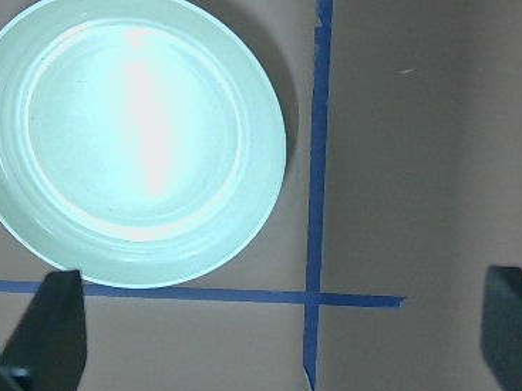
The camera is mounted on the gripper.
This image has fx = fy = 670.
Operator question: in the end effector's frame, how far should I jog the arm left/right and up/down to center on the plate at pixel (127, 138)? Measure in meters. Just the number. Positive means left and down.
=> (0.085, 0.025)
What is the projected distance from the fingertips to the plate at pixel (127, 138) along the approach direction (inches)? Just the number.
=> 10.2
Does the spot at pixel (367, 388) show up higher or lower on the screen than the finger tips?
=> lower
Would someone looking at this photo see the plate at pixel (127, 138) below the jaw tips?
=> no
